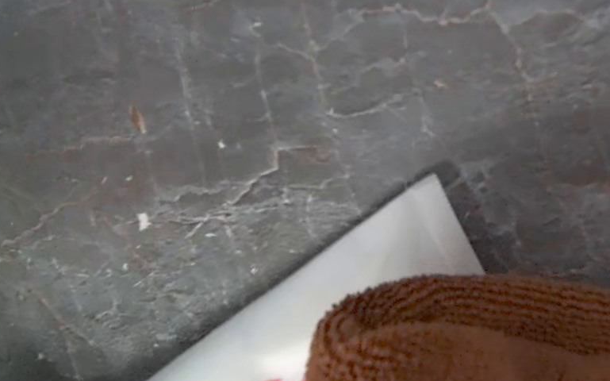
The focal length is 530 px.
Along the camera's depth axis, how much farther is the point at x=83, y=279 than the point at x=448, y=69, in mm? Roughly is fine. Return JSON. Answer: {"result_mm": 54}
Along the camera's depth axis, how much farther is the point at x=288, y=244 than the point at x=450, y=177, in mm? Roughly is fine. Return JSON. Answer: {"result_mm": 21}
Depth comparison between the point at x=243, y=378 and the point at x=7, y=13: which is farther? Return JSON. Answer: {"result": "point at x=7, y=13"}
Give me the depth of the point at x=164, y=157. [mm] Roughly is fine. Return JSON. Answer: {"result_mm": 150}
